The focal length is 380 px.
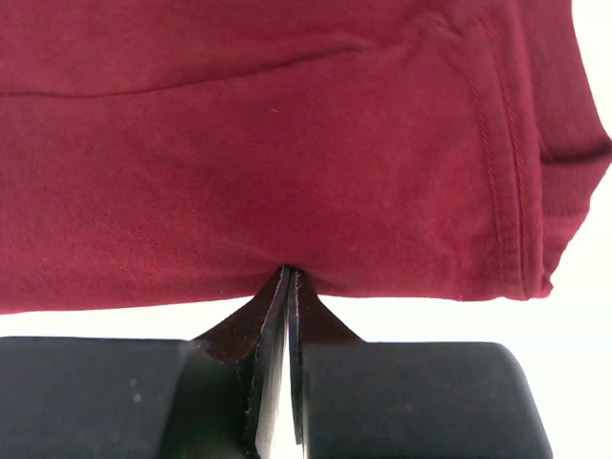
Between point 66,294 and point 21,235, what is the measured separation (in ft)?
0.089

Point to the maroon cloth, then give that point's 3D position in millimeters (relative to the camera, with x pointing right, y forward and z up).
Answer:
(287,144), at (-6, 121, 29)

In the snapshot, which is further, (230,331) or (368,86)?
(368,86)

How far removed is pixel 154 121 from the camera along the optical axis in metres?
0.120

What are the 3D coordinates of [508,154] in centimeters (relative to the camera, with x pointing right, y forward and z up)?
(6.3, 11.6, 2.5)

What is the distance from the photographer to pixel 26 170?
0.414 feet

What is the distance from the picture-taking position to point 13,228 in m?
0.134

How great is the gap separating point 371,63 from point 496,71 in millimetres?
36

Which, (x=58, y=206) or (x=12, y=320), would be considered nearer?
(x=58, y=206)

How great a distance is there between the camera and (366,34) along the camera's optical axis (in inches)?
4.21

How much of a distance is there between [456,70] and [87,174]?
12.3 cm

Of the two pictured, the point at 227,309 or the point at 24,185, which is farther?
the point at 227,309

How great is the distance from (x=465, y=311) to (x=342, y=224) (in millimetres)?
72

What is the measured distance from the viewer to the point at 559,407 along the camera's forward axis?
19.2 cm

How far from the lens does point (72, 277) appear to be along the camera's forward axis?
142mm

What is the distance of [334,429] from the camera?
0.029m

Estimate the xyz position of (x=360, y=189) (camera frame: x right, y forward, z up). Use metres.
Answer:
(0.018, 0.123, 0.015)

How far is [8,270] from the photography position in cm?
14.1
